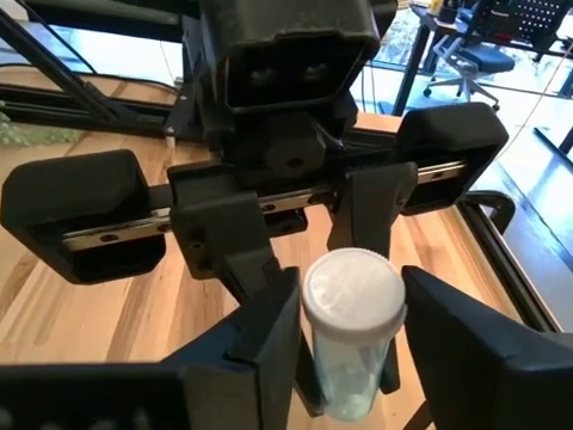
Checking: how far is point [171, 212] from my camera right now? about 136 millimetres
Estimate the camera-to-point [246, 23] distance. about 101 millimetres
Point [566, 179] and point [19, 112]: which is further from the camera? point [566, 179]
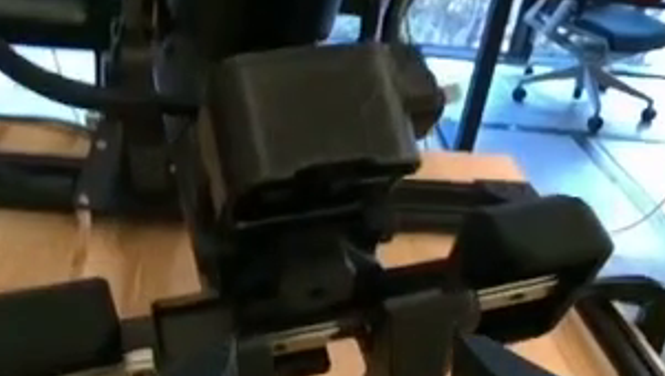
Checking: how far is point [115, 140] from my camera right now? about 693 millimetres
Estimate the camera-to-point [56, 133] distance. about 737 millimetres
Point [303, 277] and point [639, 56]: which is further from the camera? point [639, 56]
